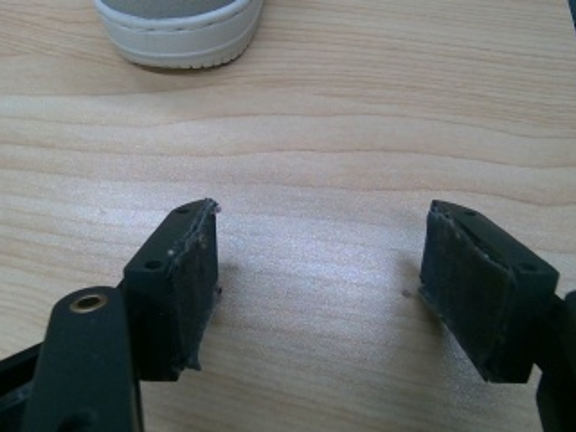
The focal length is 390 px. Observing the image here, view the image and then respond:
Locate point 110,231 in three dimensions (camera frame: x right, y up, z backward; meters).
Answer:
(-0.052, -0.005, -0.115)

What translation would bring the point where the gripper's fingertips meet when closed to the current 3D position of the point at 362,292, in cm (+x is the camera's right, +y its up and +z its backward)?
(1.1, -1.4, 0.6)

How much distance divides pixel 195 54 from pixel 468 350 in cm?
12.3

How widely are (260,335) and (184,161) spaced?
2.41 inches

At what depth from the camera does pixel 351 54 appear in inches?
6.01

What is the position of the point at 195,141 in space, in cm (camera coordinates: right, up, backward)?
(-3.1, 2.5, -13.1)

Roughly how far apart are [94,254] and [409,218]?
92 mm

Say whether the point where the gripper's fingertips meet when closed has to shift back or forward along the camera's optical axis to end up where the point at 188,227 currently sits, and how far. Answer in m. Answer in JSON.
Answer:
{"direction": "back", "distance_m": 0.034}

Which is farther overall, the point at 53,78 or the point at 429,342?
the point at 53,78

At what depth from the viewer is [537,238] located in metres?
0.115

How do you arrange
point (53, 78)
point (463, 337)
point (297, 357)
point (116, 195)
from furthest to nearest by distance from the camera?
point (53, 78) > point (116, 195) > point (297, 357) > point (463, 337)

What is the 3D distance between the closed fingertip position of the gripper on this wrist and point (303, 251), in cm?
0.6

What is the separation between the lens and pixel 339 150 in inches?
5.11

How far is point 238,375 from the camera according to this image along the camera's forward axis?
3.79 inches

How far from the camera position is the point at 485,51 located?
154 millimetres

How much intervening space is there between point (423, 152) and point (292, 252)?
57 mm

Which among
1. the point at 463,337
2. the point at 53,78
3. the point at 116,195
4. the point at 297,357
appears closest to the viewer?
the point at 463,337

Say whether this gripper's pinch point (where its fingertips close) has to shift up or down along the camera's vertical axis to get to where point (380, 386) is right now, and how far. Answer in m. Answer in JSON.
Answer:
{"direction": "down", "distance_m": 0.035}

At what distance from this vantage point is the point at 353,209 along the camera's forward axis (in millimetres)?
119

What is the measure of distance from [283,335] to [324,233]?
0.032 m

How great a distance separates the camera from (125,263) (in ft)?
0.360

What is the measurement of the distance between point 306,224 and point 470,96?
0.081 metres

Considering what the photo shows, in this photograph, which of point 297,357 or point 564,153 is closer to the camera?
point 297,357

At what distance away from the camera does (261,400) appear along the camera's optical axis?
0.307 feet

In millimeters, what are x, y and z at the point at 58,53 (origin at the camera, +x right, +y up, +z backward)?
(-90, 64, -152)

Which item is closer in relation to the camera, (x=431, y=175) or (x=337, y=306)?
(x=337, y=306)

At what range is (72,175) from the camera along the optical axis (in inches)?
4.89
